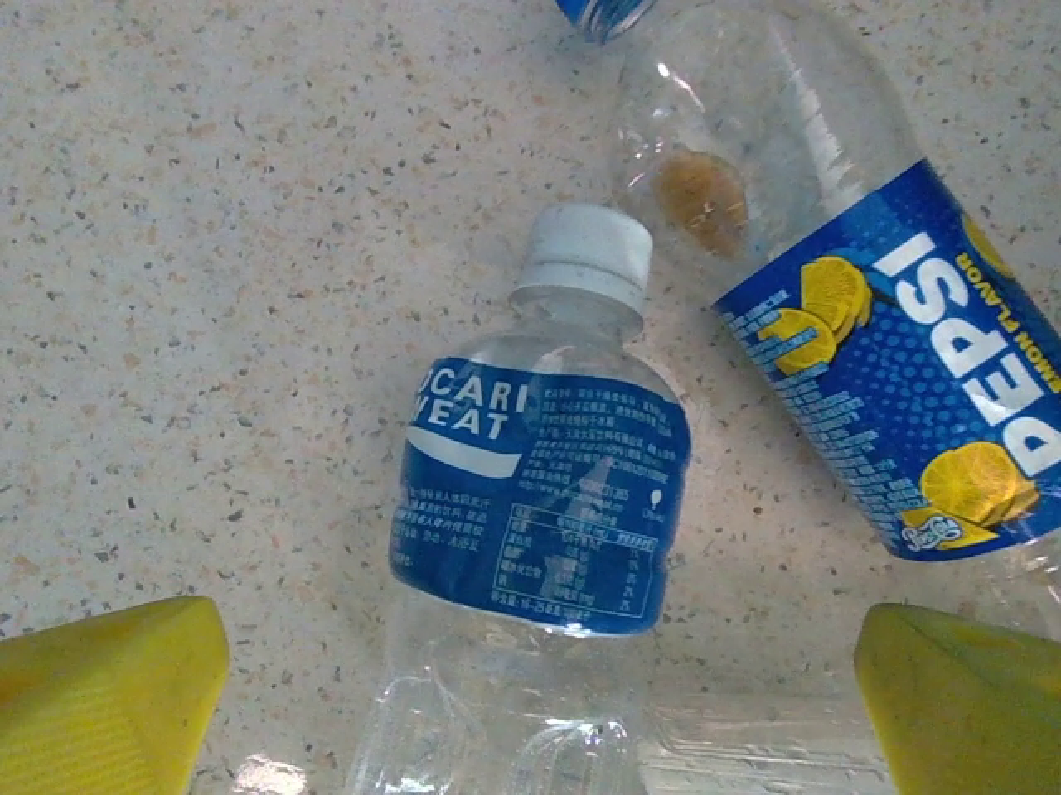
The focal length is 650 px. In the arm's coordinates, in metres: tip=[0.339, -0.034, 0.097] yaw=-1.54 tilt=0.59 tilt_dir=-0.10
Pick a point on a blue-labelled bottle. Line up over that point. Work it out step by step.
Blue-labelled bottle: at (541, 514)
Spot straight below the gripper: (529, 604)
Offset right in the image ≈ 0.002 m
Offset up in the image ≈ 0.016 m
Image right, in the arm's axes = (cos(yaw), sin(yaw)) = (cos(-1.54), sin(-1.54)) = (0.031, -1.000)
Image up, in the arm's axes = (-sin(yaw), cos(yaw)) = (1.000, 0.031)
Move = offset right × image right + offset up × image up = 0.002 × (0.031, -1.000) + 0.016 × (1.000, 0.031) = (0.016, -0.002) m
Target = tip + move = (0.339, -0.034) + (0.016, -0.002) = (0.355, -0.036) m
Distance to move = √(0.016² + (-0.002)²) = 0.016 m
Already lined up (within 0.02 m)? 0.016 < 0.02, so yes
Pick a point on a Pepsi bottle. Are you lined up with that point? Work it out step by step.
Pepsi bottle: at (879, 348)
Spot straight below the gripper: (529, 604)
Offset right in the image ≈ 0.075 m
Offset up in the image ≈ 0.049 m
Image right, in the arm's axes = (cos(yaw), sin(yaw)) = (cos(-1.54), sin(-1.54)) = (0.031, -1.000)
Image up, in the arm's axes = (-sin(yaw), cos(yaw)) = (1.000, 0.031)
Move = offset right × image right + offset up × image up = 0.075 × (0.031, -1.000) + 0.049 × (1.000, 0.031) = (0.051, -0.073) m
Target = tip + move = (0.339, -0.034) + (0.051, -0.073) = (0.390, -0.107) m
Distance to move = √(0.051² + (-0.073)²) = 0.089 m
Lined up (within 0.02 m)? 0.089 ≥ 0.02, so no
